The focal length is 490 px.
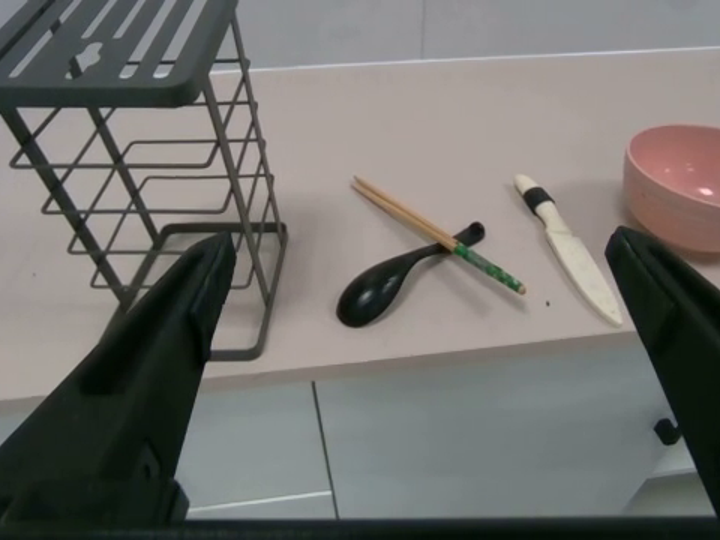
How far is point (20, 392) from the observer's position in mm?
352

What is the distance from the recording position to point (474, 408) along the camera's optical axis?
42.8 centimetres

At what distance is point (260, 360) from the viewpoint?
1.165 feet

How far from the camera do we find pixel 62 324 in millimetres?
394

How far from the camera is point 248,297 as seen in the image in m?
0.397

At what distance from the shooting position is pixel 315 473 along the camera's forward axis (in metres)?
0.481

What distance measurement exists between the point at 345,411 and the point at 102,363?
13.37 inches

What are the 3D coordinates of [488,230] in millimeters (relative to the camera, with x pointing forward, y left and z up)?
(455, -121, 37)

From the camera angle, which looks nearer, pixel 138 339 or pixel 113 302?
pixel 138 339

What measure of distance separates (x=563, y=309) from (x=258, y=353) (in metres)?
0.235

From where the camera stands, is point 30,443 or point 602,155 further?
point 602,155

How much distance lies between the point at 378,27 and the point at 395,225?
1.455 ft

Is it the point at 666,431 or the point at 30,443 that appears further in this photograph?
the point at 666,431

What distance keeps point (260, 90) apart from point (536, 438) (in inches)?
23.47

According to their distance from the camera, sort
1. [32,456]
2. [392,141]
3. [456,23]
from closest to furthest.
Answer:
[32,456] < [392,141] < [456,23]

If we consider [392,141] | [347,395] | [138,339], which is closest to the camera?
[138,339]

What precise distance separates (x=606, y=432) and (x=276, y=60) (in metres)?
0.695

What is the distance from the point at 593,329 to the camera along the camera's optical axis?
0.358 m

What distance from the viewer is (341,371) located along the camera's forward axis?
350 mm

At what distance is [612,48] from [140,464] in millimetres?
970

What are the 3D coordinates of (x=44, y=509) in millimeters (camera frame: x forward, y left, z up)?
(63, 40, -30)

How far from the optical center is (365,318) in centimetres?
36.8

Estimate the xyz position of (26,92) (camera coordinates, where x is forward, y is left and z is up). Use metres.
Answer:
(0.244, 0.160, 0.086)
